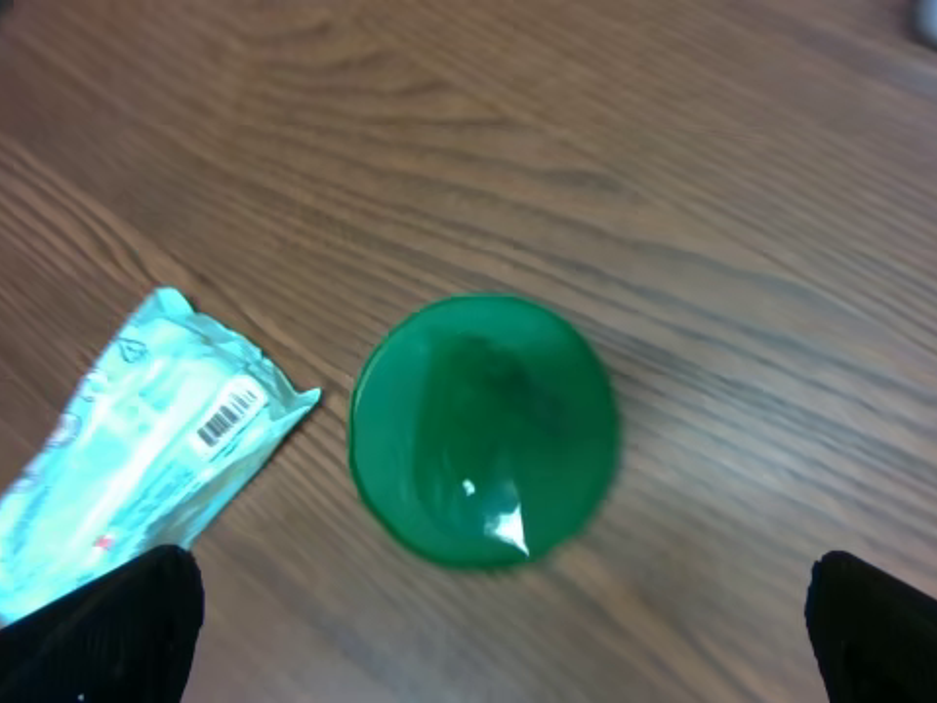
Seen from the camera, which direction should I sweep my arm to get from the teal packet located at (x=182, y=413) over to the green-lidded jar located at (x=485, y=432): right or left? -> right
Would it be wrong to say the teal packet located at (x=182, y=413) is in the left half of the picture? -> no
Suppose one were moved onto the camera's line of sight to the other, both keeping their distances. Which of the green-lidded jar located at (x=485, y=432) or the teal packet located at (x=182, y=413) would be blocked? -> the teal packet
